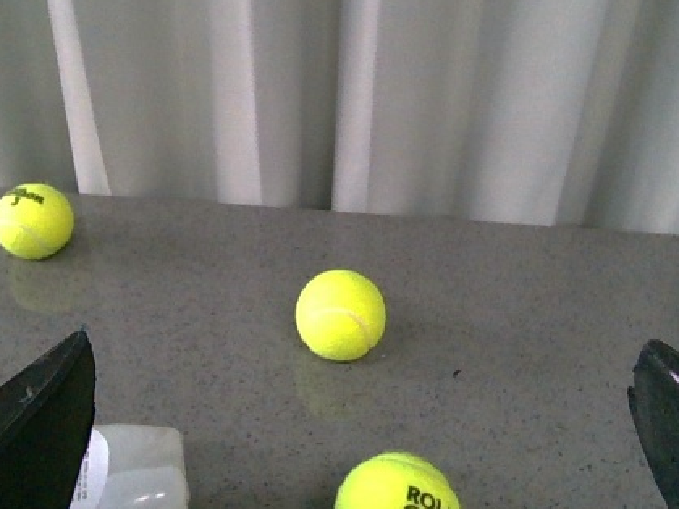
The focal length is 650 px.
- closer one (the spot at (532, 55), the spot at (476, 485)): The spot at (476, 485).
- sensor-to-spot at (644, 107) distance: 0.660 meters.
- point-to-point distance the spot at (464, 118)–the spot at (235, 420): 0.391 meters.
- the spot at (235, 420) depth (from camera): 0.447 meters.
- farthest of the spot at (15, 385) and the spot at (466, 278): The spot at (466, 278).
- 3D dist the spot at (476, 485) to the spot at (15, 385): 0.381 meters.
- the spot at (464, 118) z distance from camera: 0.666 meters.
